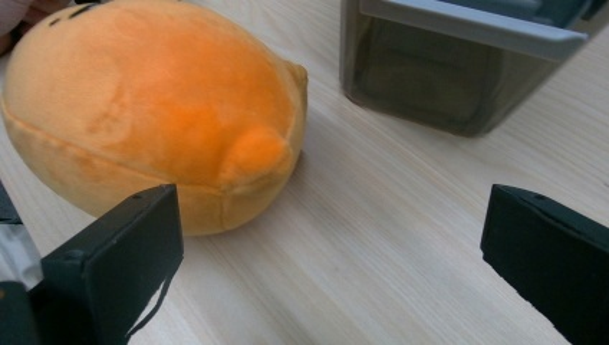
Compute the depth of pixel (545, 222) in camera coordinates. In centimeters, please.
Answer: 7.0 centimeters.
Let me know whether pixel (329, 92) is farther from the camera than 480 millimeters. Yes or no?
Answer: No.
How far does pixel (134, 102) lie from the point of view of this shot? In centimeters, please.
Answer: 11.9 centimeters.
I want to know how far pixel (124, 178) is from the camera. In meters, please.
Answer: 0.123 meters.
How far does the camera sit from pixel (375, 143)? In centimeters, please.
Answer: 23.2 centimeters.
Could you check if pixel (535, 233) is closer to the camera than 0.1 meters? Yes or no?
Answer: Yes.
